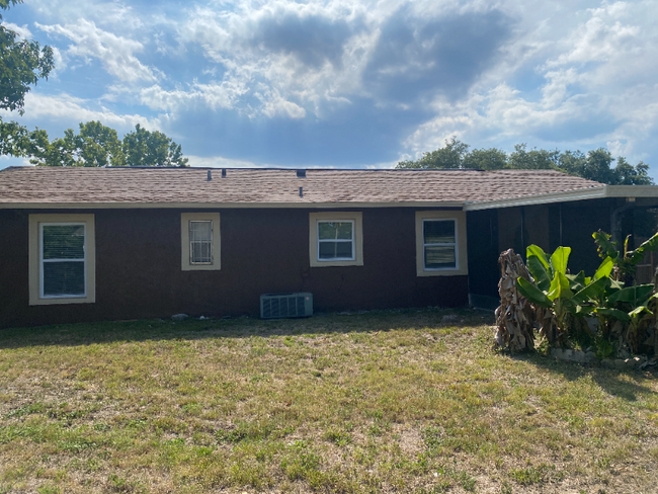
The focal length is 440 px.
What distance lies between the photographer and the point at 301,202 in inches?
382

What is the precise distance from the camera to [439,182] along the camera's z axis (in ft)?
39.8

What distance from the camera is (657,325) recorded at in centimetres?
559

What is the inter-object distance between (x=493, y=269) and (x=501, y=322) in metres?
3.79

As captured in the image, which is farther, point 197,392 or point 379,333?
point 379,333

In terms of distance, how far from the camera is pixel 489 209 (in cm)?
1023

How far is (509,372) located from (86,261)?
8.57 metres

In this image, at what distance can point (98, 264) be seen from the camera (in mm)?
9500

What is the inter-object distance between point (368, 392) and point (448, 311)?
5.88 meters

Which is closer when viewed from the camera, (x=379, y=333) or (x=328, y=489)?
(x=328, y=489)

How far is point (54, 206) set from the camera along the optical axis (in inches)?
352

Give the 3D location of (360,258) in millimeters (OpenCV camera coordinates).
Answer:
(764, 279, 10477)

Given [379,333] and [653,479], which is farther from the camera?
[379,333]

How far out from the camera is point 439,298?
427 inches

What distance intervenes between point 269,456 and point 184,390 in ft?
6.34

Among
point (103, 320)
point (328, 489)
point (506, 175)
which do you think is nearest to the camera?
point (328, 489)

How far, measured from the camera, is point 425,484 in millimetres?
3123

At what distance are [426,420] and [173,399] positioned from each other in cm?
270

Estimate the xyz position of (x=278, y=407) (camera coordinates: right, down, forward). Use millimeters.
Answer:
(-515, 1649, 4492)

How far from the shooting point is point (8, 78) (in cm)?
1944

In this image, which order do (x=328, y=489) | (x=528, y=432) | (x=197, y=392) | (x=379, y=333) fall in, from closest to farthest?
(x=328, y=489) → (x=528, y=432) → (x=197, y=392) → (x=379, y=333)

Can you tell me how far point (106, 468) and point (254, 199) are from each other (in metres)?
7.04

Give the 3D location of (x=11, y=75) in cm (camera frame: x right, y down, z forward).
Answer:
(-1389, -751, 1914)
